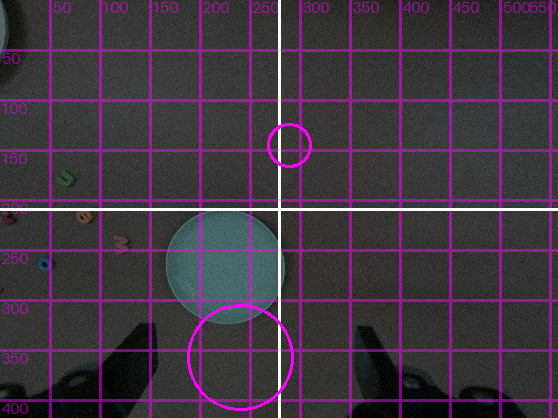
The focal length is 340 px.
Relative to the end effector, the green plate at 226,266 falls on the left.
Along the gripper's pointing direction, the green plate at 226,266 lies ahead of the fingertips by 410 mm.
